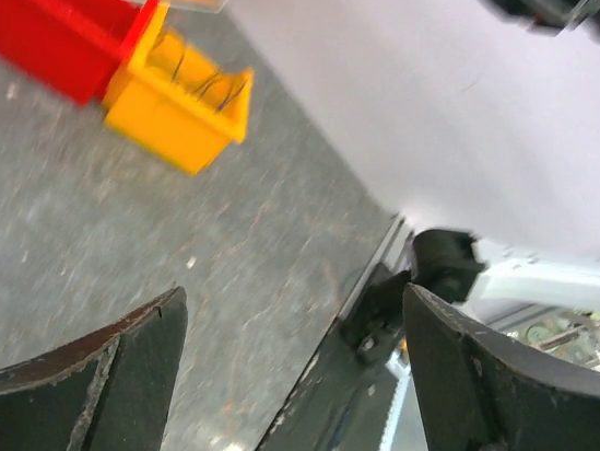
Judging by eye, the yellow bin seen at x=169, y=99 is 15 inches from the camera.
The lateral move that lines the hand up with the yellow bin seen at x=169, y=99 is 4 inches left.
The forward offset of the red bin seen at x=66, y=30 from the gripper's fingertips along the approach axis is 11 inches.
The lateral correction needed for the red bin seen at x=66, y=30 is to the left.
